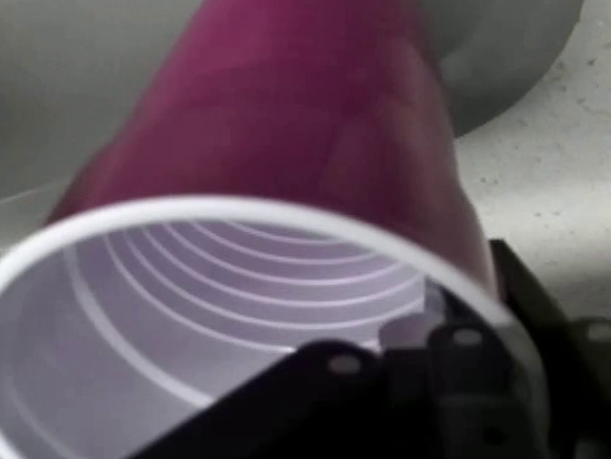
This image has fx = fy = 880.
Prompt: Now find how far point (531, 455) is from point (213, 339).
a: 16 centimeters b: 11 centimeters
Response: b

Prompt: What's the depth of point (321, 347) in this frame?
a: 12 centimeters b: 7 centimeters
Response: a

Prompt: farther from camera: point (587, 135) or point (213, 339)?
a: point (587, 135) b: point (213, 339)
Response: a

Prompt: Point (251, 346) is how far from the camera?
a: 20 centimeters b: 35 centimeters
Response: a

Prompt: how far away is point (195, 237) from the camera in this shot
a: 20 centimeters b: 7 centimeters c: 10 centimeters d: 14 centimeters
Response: a

